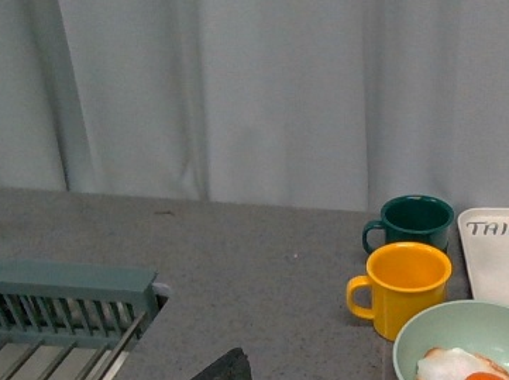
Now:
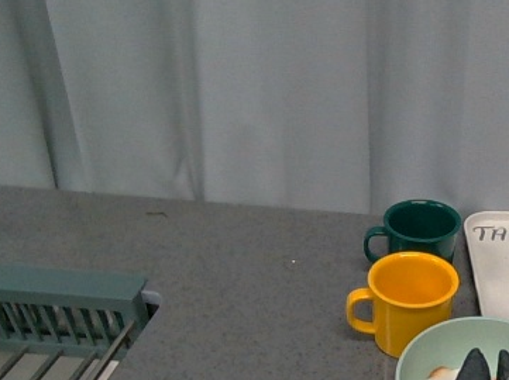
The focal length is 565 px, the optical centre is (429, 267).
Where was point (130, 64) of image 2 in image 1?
[139, 70]
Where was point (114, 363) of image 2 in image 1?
[125, 353]
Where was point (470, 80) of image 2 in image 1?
[461, 83]
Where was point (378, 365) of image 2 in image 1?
[377, 348]
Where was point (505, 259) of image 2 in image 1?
[497, 251]
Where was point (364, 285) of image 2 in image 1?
[363, 273]
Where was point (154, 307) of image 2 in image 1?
[164, 298]
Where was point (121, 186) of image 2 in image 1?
[130, 187]
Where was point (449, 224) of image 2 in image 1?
[442, 217]
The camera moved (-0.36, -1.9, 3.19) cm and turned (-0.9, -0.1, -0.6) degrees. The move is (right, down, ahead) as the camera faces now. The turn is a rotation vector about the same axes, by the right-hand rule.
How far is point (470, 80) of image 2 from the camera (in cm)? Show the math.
Match in image 1: (461, 83)
Lens distortion: small
Corrected for the turn = (461, 83) rotated by (0.9, 0.1, 0.6) degrees = (464, 73)
Disparity in y = 73 - 80 = -7 px, too small to triangulate
Estimated depth ≈ 59.5 cm
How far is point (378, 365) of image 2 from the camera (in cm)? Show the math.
Match in image 1: (377, 348)
Lens distortion: small
Corrected for the turn = (377, 348) rotated by (0.9, 0.1, 0.6) degrees = (377, 338)
Disparity in y = 338 - 365 = -27 px
Pixels from centre = 338 - 267 = 71 px
Depth = (focal length * move down - pixels from centre * move ahead) / disparity = (565 * (-1.9) - 71 * 3.19) / (-27) = (-1073.5 - 226.49) / (-27) = -1299.99 / (-27) = 48.1 cm
